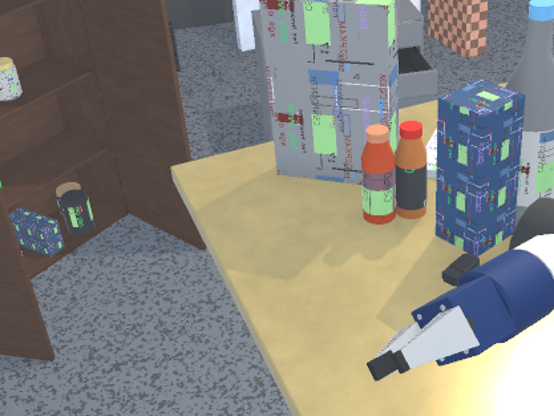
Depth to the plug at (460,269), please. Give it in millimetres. 1002 millimetres
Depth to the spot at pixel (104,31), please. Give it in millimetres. 2267 millimetres
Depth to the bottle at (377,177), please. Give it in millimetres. 1086 millimetres
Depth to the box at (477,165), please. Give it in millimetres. 975 millimetres
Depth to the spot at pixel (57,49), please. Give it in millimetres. 2453 millimetres
